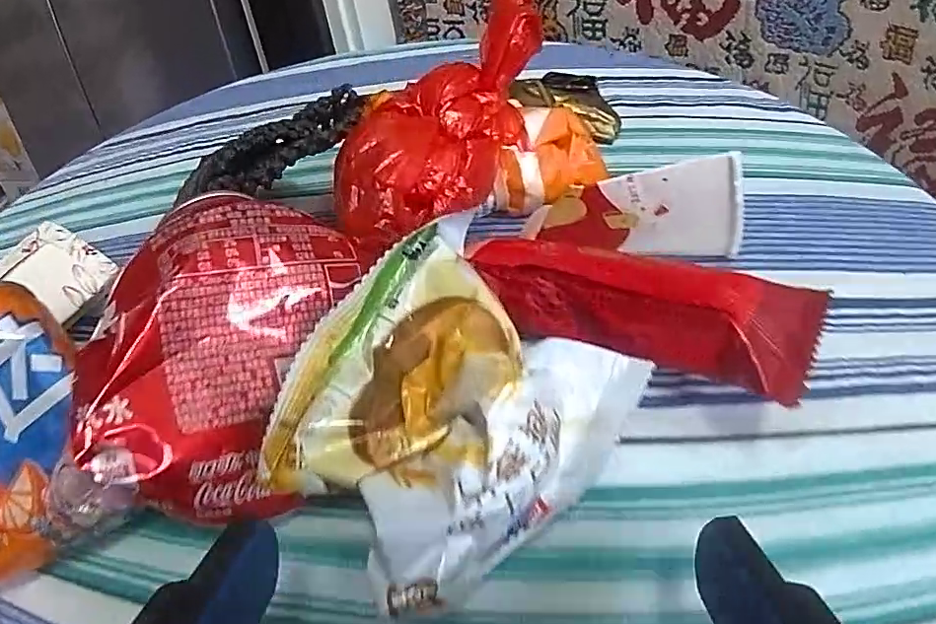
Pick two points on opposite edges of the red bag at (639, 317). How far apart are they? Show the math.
Real size ~ 2.7 cm
Edge pixels: (631, 355), (653, 257)
Size in the image = sqrt((653 - 631)**2 + (355 - 257)**2) = 100 px
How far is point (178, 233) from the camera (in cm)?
15.2
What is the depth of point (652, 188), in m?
0.182
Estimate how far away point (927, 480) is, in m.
0.138
